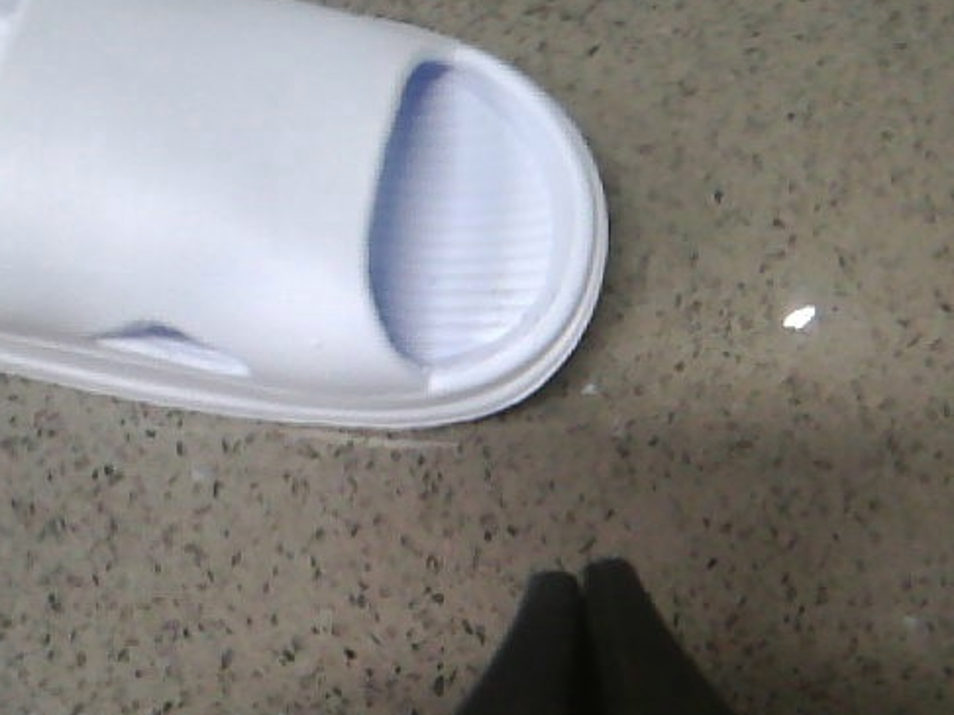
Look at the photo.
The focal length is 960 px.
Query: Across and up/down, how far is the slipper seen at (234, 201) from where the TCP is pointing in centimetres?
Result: 6.9 left, 3.6 up
